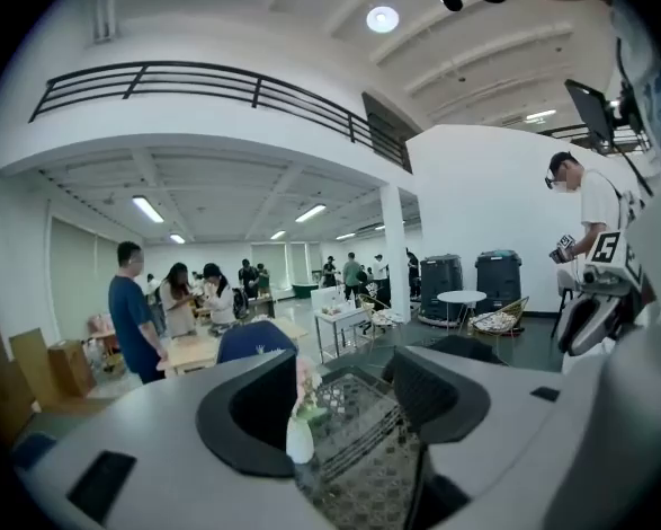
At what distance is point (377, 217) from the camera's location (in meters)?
5.185

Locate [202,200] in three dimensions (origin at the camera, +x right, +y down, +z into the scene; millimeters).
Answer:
(-2547, -1275, 2841)

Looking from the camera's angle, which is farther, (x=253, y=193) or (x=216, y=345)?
(x=253, y=193)

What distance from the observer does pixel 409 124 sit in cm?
365.7

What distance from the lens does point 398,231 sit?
2.639m

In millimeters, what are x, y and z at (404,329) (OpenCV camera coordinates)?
(1163, 1028, 2437)

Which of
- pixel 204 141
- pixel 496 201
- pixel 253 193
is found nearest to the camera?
pixel 204 141

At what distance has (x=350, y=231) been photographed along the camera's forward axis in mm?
5850

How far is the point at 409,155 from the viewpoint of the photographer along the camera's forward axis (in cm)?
310.4

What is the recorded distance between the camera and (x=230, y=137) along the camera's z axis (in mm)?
1250

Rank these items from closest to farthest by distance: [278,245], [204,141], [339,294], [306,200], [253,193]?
1. [204,141]
2. [253,193]
3. [306,200]
4. [339,294]
5. [278,245]

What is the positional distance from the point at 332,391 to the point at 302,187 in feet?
10.742

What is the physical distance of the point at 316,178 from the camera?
2.810 m

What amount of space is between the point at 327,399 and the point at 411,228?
555.6cm

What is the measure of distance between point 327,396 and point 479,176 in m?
3.606

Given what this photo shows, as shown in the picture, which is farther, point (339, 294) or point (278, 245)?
point (278, 245)

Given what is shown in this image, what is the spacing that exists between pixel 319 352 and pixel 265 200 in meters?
3.101

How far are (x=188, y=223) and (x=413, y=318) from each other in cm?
584.5

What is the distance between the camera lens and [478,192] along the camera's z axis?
2184 millimetres

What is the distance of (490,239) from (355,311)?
2.515 meters

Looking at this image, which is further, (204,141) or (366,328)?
(366,328)

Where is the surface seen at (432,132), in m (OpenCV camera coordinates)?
(2.041, -2.724, 2.599)

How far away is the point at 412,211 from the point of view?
4.615 metres
